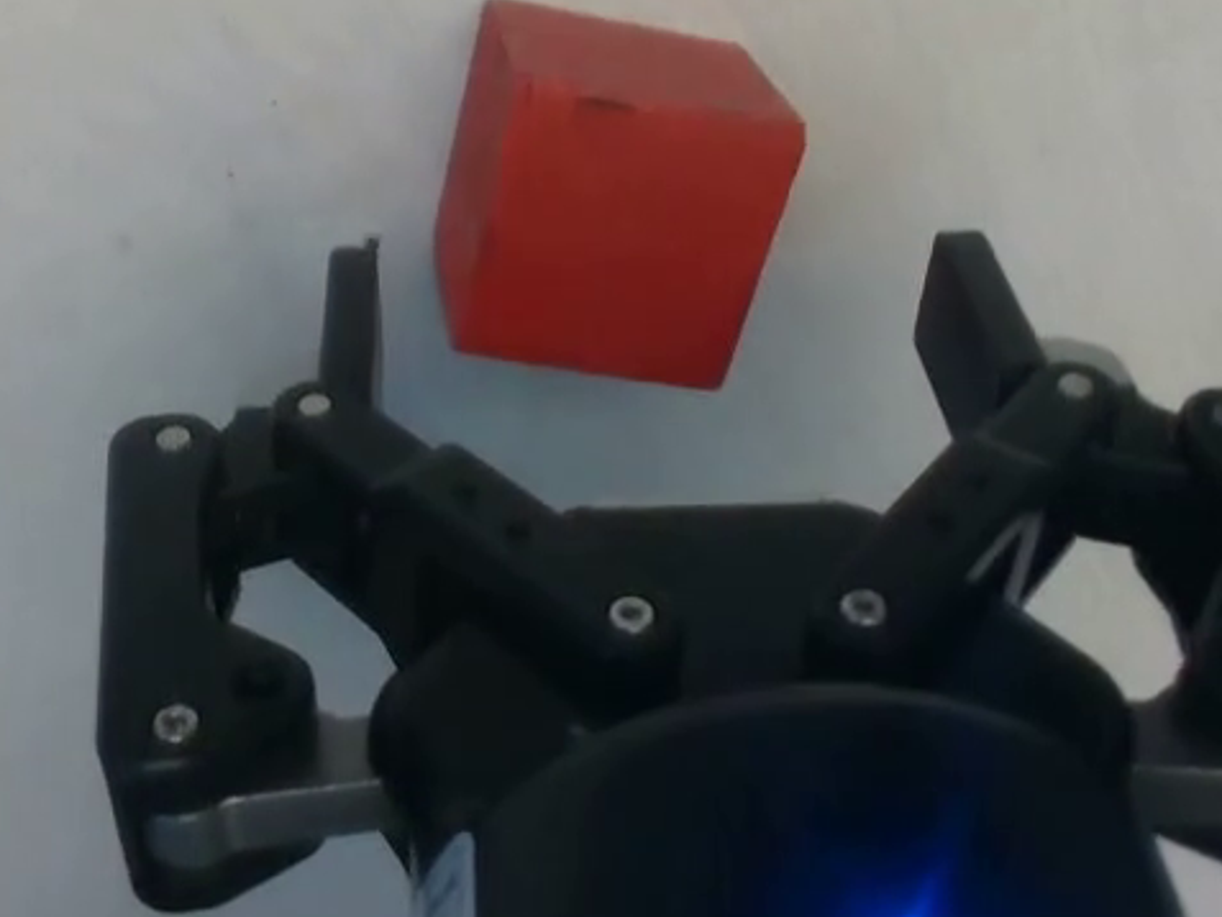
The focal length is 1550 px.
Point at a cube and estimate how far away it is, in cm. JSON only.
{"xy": [618, 190], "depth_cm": 25.1}
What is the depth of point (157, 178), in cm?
29.6
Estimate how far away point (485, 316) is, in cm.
26.3
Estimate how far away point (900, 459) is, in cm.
34.8
